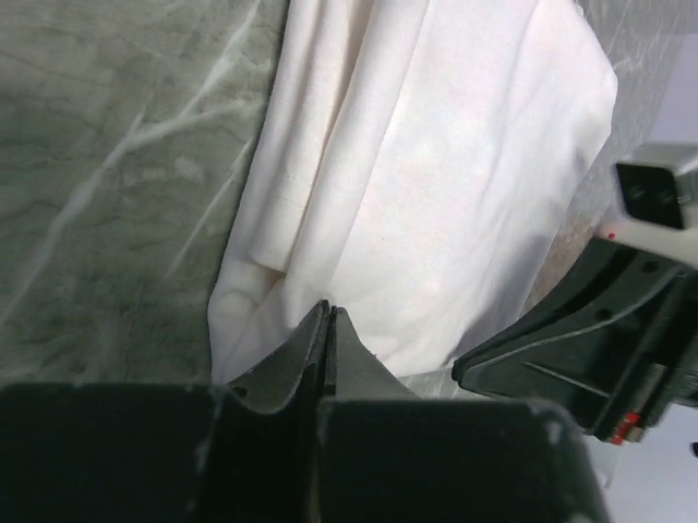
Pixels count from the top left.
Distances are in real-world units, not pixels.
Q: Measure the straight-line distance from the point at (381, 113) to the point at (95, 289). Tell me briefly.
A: They're about 9.3 cm apart.
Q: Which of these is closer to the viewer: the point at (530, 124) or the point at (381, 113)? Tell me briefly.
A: the point at (381, 113)
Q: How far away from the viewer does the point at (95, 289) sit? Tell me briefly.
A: I'd estimate 10.6 cm.
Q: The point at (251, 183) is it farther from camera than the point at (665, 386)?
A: no
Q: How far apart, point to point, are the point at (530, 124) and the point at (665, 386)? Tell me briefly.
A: Estimated: 14.9 cm.
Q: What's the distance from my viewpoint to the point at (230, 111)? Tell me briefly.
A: It's 12.0 cm away.
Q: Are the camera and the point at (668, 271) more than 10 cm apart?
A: yes
